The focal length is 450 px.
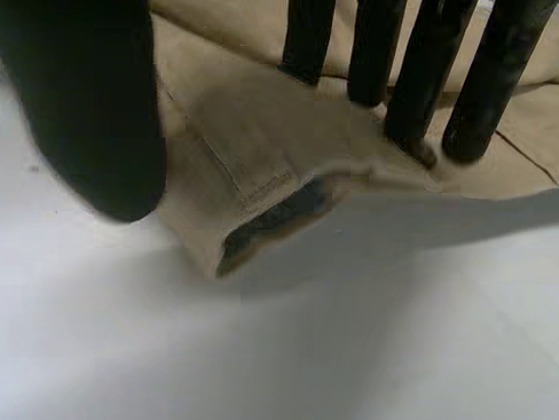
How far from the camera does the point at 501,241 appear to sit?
0.324 metres

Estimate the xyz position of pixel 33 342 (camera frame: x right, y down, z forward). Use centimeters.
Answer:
(-13.1, 7.0, 25.2)

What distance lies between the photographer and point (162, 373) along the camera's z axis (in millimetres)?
250

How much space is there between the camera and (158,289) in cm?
27.6

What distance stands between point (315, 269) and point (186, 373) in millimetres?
99

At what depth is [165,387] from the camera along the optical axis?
0.246 m

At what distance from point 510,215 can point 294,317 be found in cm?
19.1

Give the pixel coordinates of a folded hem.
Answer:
(258, 163)

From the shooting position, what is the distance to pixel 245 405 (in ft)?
0.802

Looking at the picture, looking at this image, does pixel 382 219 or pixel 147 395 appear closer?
pixel 147 395

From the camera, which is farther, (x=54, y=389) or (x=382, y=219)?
(x=382, y=219)

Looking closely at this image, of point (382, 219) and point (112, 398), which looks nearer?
point (112, 398)

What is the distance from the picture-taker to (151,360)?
0.828ft

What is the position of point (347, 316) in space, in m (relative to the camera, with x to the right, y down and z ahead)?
(0.042, 0.065, 0.279)

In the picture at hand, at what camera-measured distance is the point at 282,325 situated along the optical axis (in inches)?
10.71

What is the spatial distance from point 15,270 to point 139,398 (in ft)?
0.351

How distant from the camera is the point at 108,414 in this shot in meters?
0.236

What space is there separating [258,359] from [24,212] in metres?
0.174
